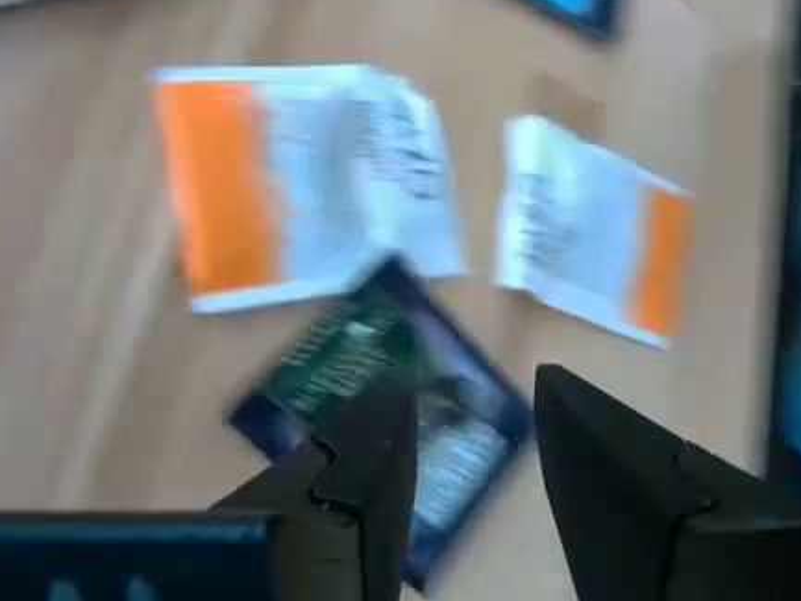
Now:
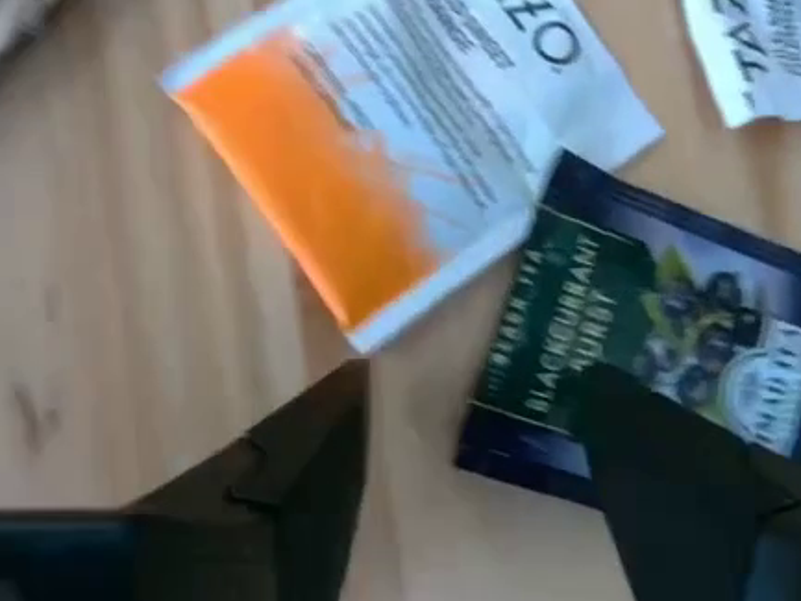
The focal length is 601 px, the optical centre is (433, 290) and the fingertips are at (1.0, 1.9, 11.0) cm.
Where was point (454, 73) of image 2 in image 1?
[348, 167]
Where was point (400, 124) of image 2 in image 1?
[302, 180]
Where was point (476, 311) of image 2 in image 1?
[291, 324]
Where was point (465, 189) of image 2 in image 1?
[322, 242]
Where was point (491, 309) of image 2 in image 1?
[297, 329]
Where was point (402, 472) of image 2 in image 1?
[184, 410]
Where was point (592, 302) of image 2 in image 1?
[371, 354]
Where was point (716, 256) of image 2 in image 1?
[466, 363]
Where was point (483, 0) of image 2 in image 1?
[386, 136]
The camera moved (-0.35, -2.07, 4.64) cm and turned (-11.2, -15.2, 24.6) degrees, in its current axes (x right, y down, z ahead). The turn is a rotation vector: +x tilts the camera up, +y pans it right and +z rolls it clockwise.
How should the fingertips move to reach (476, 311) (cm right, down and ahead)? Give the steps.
Match in image 1: (291, 324)
Lens distortion: small
With the camera's turn undone = (291, 324) rotated by (11.2, 15.2, -24.6) degrees = (450, 231)
Disparity in y = 231 - 311 = -80 px
Pixels from centre = 231 - 290 = -59 px
Depth = (focal length × move down - pixels from centre × move ahead) / disparity = (601 × (-2.07) - (-59) × 4.64) / (-80) = (-1244.07 - (-273.76)) / (-80) = -970.31 / (-80) = 12.1 cm
Right of the camera = (x - centre x) × depth / focal length = (476 - 433) × 12.1 / 601 = 0.9 cm
Down from the camera = (y - centre y) × depth / focal length = (311 - 290) × 12.1 / 601 = 0.4 cm
Offset = (right, down, depth) - fingertips = (0.9, 0.4, 12.1) - (1.0, 1.9, 11.0) = (-0.1, -1.5, 1.1) cm
Between the fingers? no
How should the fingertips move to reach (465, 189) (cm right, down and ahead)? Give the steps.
Match in image 1: (322, 242)
Lens distortion: small
With the camera's turn undone = (322, 242) rotated by (11.2, 15.2, -24.6) degrees = (442, 143)
Disparity in y = 143 - 189 = -46 px
Pixels from centre = 143 - 290 = -147 px
Depth = (focal length × move down - pixels from centre × move ahead) / disparity = (601 × (-2.07) - (-147) × 4.64) / (-46) = (-1244.07 - (-682.08)) / (-46) = -561.99 / (-46) = 12.2 cm
Right of the camera = (x - centre x) × depth / focal length = (465 - 433) × 12.2 / 601 = 0.6 cm
Down from the camera = (y - centre y) × depth / focal length = (189 - 290) × 12.2 / 601 = -2.1 cm
Offset = (right, down, depth) - fingertips = (0.6, -2.1, 12.2) - (1.0, 1.9, 11.0) = (-0.4, -4.0, 1.2) cm
Between the fingers? no
